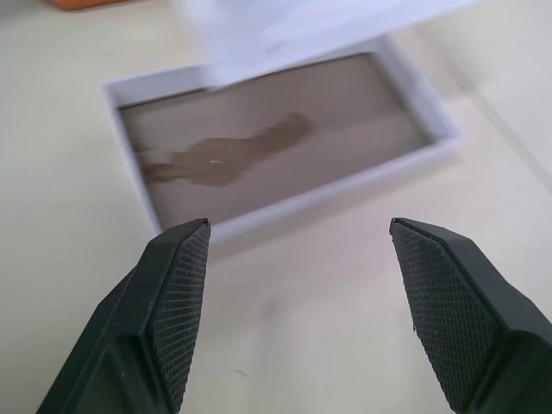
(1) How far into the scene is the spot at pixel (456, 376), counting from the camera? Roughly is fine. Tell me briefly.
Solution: 68 mm from the camera.
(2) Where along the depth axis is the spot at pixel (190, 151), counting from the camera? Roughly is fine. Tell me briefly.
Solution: Depth: 168 mm.
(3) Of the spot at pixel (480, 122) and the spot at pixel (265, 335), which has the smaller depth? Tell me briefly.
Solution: Going with the spot at pixel (265, 335).
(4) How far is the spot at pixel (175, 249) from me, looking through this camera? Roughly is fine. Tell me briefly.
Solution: Roughly 73 mm from the viewpoint.
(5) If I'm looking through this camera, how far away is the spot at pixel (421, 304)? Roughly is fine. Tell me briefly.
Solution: About 85 mm from the camera.
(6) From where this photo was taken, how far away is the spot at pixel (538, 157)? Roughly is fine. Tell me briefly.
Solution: 217 mm or so.
